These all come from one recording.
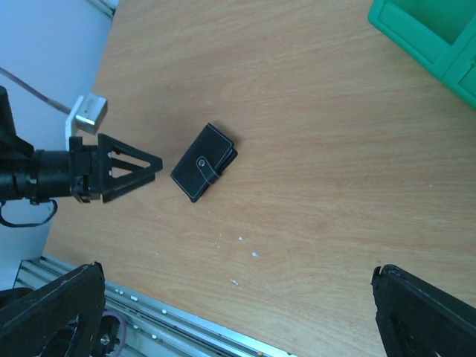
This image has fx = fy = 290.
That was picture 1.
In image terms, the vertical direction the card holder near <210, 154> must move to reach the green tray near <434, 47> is up.
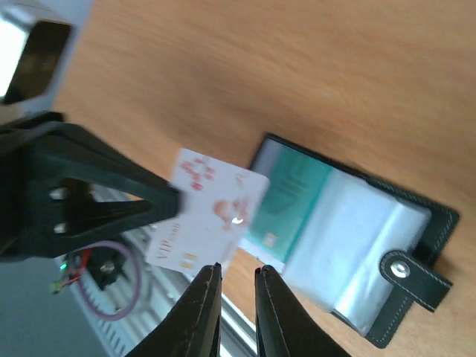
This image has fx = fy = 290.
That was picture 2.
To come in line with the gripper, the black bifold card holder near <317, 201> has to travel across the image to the left.
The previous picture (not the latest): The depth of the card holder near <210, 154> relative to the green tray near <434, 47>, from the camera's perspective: farther.
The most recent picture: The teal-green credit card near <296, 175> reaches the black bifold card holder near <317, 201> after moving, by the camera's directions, 0.6 inches right, 0.8 inches down and 0.4 inches back.
